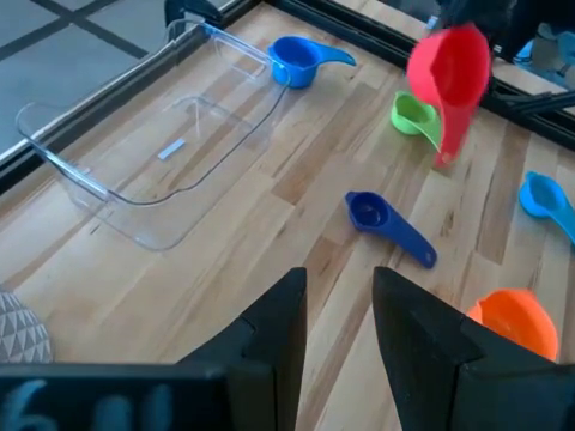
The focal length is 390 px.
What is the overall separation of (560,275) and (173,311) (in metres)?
0.486

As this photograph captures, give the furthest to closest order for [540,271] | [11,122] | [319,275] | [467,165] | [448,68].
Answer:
1. [11,122]
2. [467,165]
3. [540,271]
4. [319,275]
5. [448,68]

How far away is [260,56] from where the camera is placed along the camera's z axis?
2.101 ft

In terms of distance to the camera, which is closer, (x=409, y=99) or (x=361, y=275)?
(x=361, y=275)

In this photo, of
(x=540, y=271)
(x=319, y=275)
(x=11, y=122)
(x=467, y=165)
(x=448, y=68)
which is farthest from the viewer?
(x=11, y=122)

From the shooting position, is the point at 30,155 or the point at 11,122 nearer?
the point at 30,155

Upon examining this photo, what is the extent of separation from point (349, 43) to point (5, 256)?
2.030 ft

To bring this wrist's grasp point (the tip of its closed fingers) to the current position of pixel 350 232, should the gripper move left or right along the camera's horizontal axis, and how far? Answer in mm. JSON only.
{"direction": "right", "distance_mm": 62}

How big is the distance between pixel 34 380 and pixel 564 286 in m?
0.595

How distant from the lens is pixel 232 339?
0.065 m

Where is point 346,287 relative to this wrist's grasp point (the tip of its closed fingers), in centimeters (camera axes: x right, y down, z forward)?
(5.1, 6.2, 32.7)

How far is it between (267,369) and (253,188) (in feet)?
1.457

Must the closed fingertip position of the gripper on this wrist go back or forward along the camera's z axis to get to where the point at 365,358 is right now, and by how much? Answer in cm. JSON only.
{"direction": "forward", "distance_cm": 28.6}

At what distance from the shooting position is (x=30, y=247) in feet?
1.344

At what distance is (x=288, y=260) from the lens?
44.5 centimetres

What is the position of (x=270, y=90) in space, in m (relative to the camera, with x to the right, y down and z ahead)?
(-0.026, -0.193, 0.602)

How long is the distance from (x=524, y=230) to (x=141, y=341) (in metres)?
0.505

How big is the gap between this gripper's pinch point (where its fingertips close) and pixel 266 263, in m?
0.334

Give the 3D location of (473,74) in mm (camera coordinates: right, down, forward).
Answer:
(184, -139, 373)

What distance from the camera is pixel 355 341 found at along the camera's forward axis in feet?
1.321

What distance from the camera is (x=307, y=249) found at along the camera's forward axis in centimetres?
45.6

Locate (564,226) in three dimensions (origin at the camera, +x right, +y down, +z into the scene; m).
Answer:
(0.386, 0.016, 0.515)

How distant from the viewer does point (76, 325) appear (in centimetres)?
37.4

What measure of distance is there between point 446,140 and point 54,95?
5.977 feet

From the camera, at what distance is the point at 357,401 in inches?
14.58

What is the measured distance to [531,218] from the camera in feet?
1.776
